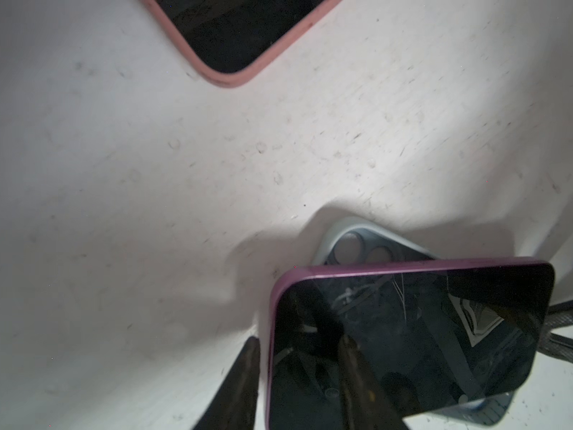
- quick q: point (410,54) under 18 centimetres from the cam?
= yes
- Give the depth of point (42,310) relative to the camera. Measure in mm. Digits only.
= 91
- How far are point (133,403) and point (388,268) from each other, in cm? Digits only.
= 11.6
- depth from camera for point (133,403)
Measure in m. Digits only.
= 0.103
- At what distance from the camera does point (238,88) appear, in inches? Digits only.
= 3.5
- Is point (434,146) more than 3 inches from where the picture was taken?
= yes
